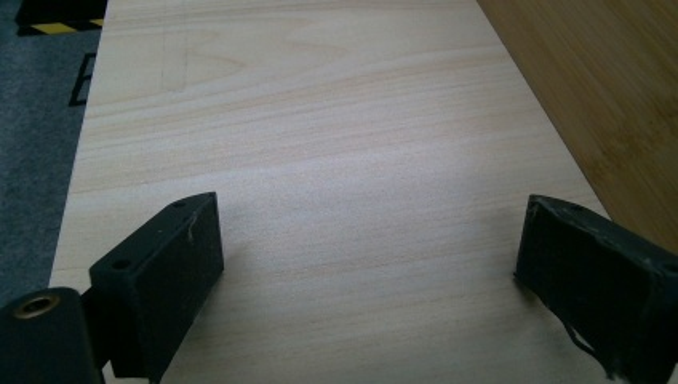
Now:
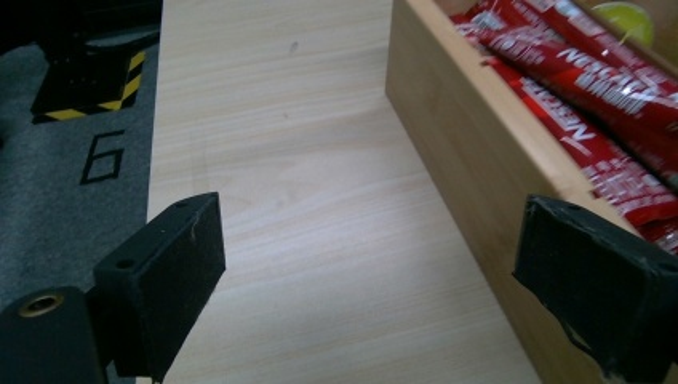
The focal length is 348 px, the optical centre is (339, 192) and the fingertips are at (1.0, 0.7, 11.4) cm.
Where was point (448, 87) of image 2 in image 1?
out of view
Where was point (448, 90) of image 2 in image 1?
out of view
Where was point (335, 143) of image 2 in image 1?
[370, 1]
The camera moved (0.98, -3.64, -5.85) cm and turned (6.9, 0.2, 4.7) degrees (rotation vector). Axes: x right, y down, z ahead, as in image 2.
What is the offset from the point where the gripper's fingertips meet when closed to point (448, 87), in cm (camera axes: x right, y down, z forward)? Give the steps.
Same point in image 1: out of view, so can't triangulate
Depth by eye: about 15.9 cm
Right of the camera = (x - centre x) * depth / focal length = (448 - 339) * 15.9 / 348 = 5.0 cm
Down from the camera = (y - centre y) * depth / focal length = (87 - 192) * 15.9 / 348 = -4.8 cm
Offset = (right, down, depth) - fingertips = (5.0, -4.8, 15.9) - (1.0, 0.7, 11.4) = (4.0, -5.5, 4.5) cm
Is that point where the fingertips would close? no
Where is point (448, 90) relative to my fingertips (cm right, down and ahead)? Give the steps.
Same point in image 1: out of view, so can't triangulate
Depth by eye: about 16.0 cm
Right of the camera = (x - centre x) * depth / focal length = (448 - 339) * 16.0 / 348 = 5.0 cm
Down from the camera = (y - centre y) * depth / focal length = (90 - 192) * 16.0 / 348 = -4.7 cm
Offset = (right, down, depth) - fingertips = (5.0, -4.7, 16.0) - (1.0, 0.7, 11.4) = (4.0, -5.4, 4.6) cm
Is that point where the fingertips would close? no
